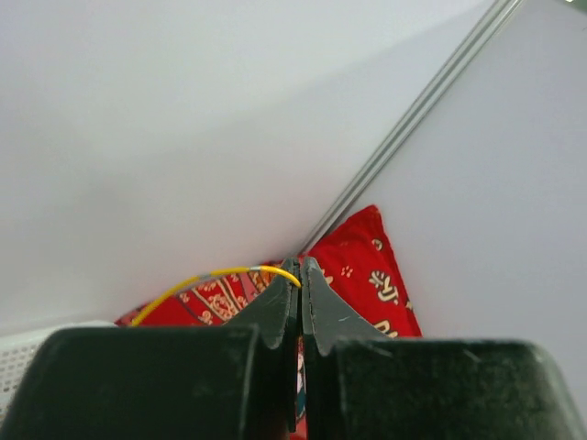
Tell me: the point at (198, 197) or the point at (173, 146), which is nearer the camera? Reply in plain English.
That's the point at (173, 146).

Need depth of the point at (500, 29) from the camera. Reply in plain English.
Around 678 millimetres.

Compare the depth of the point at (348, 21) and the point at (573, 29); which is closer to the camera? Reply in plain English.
The point at (348, 21) is closer to the camera.

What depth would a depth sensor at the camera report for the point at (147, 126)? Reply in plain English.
It's roughly 407 millimetres from the lens.

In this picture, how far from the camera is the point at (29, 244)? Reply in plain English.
About 421 millimetres from the camera.

